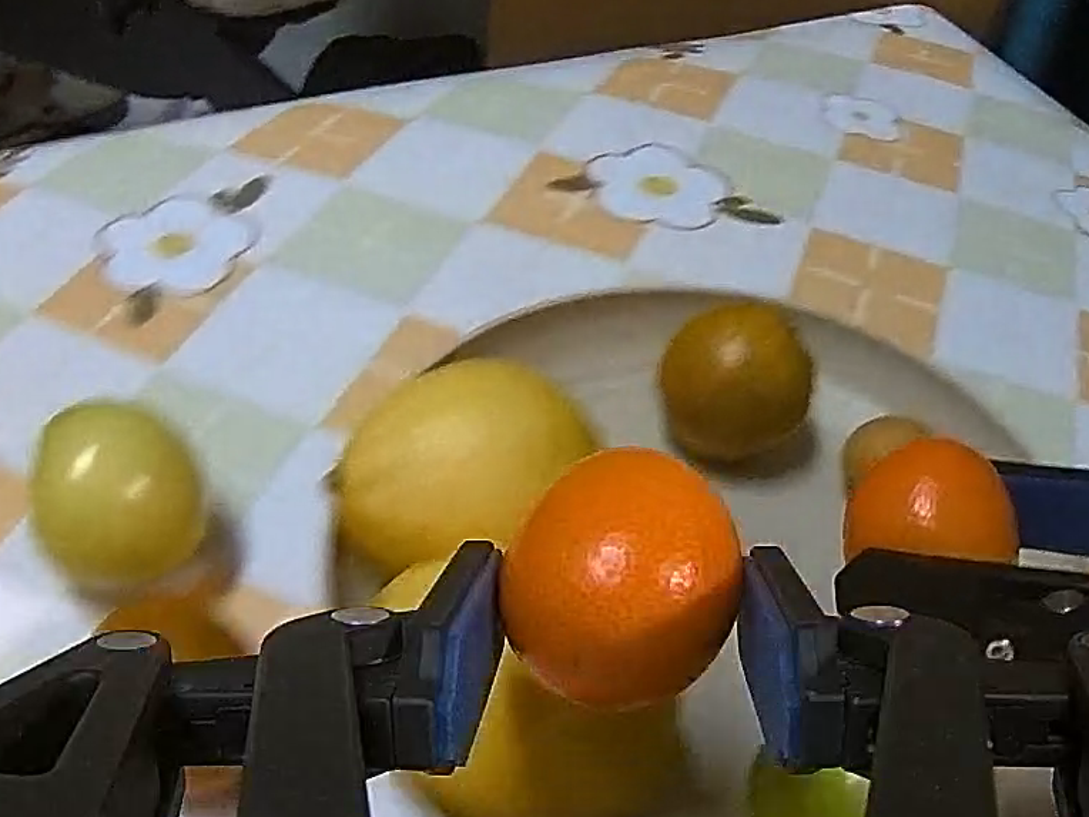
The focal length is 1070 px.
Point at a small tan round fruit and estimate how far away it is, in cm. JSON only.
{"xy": [739, 372], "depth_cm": 27.5}
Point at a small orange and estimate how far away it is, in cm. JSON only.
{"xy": [620, 585], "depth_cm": 14.2}
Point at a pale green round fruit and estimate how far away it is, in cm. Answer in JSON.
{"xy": [113, 475], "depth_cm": 22.1}
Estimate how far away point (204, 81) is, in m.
0.987
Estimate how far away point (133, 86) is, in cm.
99.2
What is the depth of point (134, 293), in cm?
32.1
